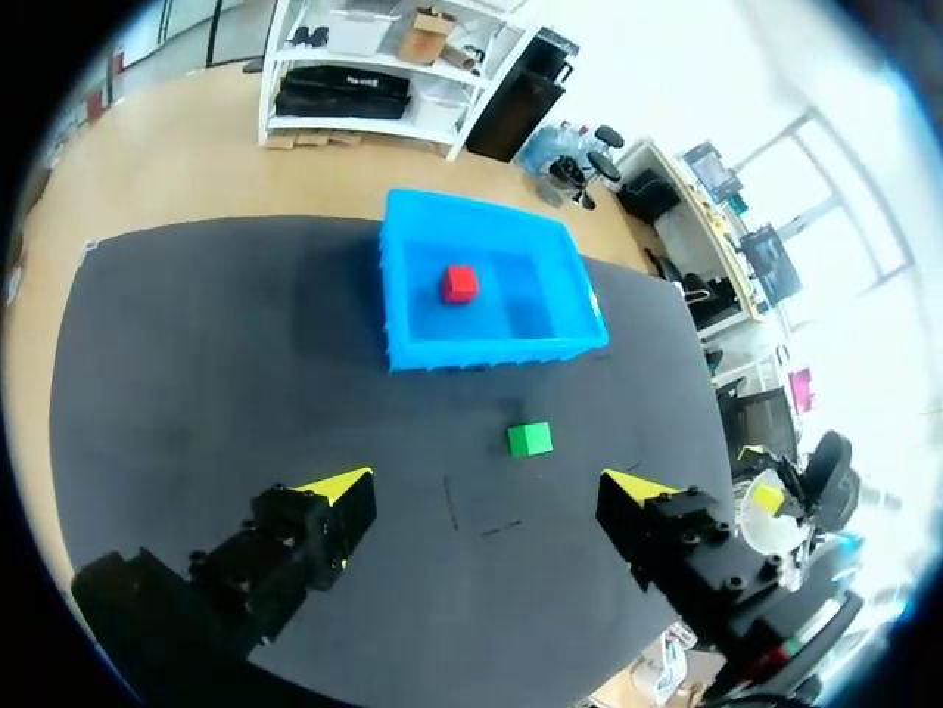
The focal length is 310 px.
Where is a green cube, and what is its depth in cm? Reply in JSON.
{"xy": [528, 438], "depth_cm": 28.1}
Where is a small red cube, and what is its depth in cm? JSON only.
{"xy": [460, 280], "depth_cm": 29.9}
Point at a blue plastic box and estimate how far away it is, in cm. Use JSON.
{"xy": [535, 309], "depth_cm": 37.8}
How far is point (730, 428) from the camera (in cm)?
117.4
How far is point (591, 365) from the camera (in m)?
0.399
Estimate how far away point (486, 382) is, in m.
0.314
